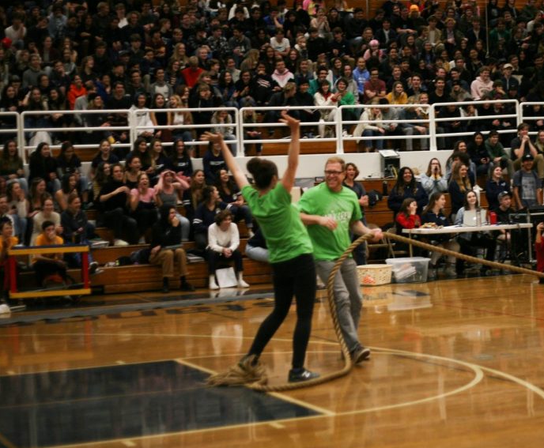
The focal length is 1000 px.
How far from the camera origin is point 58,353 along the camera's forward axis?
9.90m

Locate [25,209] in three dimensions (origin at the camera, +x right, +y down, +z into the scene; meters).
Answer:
(-3.70, -0.21, 15.03)

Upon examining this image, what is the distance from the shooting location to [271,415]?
6932 millimetres

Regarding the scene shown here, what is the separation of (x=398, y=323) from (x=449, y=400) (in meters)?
3.86

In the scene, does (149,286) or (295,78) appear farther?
(295,78)

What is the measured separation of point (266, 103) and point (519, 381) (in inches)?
464

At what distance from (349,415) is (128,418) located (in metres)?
1.54

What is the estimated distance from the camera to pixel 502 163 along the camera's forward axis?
1834 centimetres

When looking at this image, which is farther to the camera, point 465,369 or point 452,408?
point 465,369

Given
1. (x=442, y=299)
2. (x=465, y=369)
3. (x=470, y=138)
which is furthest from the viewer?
(x=470, y=138)

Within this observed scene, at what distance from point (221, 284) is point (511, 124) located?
7988 mm

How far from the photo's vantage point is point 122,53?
18669 millimetres

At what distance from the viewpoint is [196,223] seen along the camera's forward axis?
15.6 m

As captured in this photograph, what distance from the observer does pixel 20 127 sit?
1644 cm

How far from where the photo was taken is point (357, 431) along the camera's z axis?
6.44 m

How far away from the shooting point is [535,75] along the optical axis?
21.8 metres

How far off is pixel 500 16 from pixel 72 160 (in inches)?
497

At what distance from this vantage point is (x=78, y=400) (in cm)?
763

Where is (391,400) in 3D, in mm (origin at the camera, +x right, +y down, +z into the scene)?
(869, 1293, 7289)

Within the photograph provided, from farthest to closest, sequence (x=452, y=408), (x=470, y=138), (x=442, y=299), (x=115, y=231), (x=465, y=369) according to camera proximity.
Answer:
(x=470, y=138), (x=115, y=231), (x=442, y=299), (x=465, y=369), (x=452, y=408)

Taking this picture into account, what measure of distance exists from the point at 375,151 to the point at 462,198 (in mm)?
2321

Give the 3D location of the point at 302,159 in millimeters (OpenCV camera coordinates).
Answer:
(548, -1167, 17957)

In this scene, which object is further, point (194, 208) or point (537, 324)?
point (194, 208)
